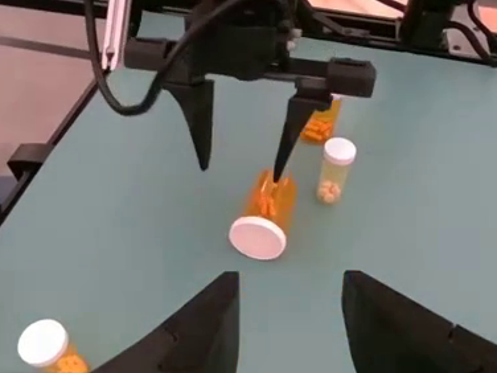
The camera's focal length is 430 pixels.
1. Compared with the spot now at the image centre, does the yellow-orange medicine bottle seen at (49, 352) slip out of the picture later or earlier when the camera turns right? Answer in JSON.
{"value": "earlier"}
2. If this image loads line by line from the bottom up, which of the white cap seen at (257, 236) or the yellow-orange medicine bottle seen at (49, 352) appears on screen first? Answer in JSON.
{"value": "the yellow-orange medicine bottle"}
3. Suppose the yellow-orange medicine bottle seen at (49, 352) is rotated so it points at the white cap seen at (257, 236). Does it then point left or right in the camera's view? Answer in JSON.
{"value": "right"}
